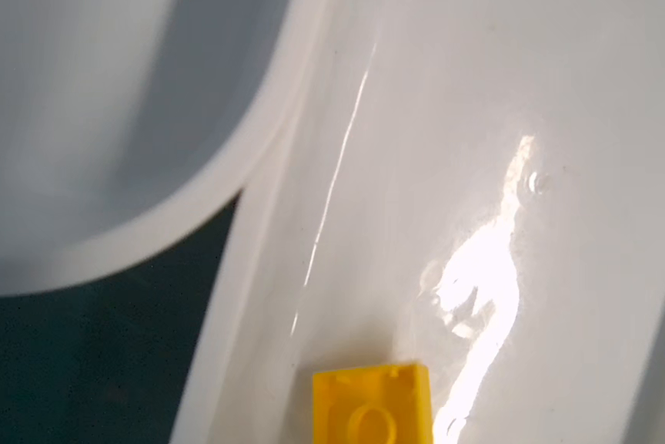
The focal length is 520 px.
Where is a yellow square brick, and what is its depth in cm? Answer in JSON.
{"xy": [370, 405], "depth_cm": 12.1}
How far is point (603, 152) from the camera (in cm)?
16.3
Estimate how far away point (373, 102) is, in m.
0.146
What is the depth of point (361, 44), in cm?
14.2
